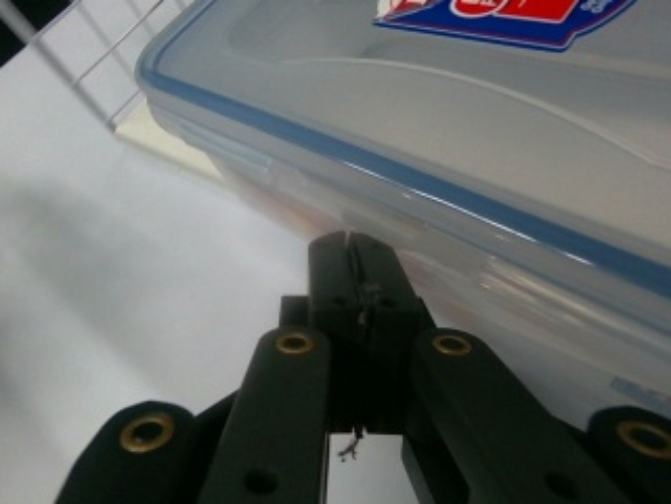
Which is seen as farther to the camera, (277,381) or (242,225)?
(242,225)

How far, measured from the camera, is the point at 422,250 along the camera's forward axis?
0.365ft

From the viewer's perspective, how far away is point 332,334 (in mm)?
82

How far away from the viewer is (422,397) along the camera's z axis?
0.072 metres

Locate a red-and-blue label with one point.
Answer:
(506, 17)

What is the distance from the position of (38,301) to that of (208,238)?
0.091 m

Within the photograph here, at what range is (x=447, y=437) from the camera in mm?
64

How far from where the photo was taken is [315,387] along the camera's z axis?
0.214ft

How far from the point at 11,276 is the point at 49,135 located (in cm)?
11.4

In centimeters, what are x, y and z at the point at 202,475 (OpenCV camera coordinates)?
(-1.8, 3.0, 6.0)

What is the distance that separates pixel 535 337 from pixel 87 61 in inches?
14.23

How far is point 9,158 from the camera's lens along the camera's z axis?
0.288 meters

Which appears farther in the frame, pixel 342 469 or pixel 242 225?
pixel 242 225

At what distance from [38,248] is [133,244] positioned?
0.204 feet

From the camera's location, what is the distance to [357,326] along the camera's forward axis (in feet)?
0.271

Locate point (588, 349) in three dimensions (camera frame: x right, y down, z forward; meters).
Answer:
(0.054, 0.021, 0.101)

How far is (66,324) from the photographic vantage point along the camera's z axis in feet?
0.645

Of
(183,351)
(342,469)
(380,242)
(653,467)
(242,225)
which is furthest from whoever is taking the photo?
(242,225)
